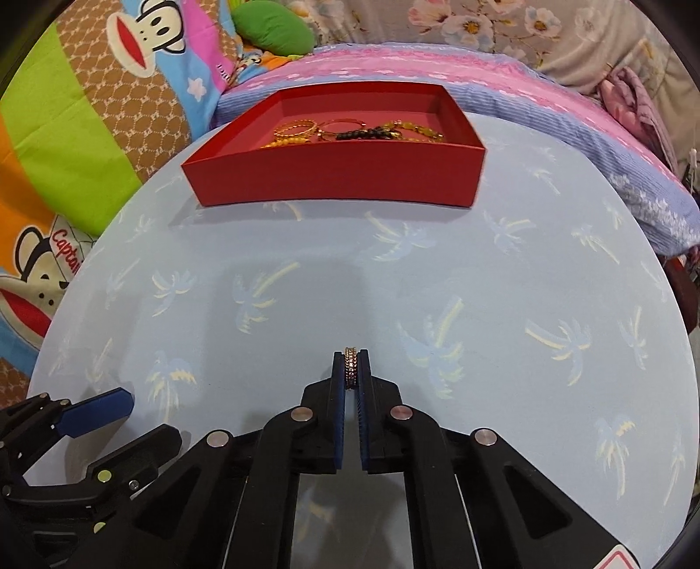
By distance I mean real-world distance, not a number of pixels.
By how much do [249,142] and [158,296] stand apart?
0.216 m

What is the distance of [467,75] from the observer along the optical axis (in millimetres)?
414

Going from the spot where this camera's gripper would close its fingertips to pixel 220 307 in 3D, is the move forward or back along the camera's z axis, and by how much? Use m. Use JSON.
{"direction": "forward", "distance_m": 0.025}

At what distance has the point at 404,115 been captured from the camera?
30.8 centimetres

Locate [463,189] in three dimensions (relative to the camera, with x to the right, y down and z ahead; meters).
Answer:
(0.080, -0.075, 0.171)

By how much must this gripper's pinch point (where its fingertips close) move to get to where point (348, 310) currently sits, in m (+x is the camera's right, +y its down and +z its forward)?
(-0.003, -0.028, 0.016)

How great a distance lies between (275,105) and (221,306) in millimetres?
323

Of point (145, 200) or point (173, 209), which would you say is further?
point (145, 200)

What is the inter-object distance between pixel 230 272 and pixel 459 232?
0.157m

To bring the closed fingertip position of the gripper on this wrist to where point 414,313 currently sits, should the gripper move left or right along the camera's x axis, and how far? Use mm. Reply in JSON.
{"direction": "right", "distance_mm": 32}

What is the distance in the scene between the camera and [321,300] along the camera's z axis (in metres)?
0.150

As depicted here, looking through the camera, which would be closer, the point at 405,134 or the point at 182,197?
the point at 182,197

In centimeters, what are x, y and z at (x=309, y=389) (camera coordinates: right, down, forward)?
(-1.6, 3.5, 9.5)

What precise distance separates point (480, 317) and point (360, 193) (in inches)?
4.78

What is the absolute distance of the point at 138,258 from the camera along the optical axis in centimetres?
19.4

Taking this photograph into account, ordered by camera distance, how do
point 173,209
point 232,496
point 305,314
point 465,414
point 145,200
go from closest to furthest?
point 232,496
point 465,414
point 305,314
point 173,209
point 145,200

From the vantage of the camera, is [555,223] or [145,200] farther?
[145,200]

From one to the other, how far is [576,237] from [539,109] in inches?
13.40

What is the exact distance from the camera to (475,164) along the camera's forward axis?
152 millimetres

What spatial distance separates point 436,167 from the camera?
0.161 metres

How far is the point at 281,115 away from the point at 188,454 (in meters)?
0.427

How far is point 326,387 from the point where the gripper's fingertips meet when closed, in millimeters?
36

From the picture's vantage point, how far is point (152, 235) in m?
0.210

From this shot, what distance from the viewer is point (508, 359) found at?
11.9 centimetres

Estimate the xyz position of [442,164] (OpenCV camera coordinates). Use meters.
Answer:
(0.060, -0.086, 0.157)

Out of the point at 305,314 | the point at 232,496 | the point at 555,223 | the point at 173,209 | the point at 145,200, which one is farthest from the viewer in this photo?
the point at 145,200

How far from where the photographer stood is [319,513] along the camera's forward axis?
0.088m
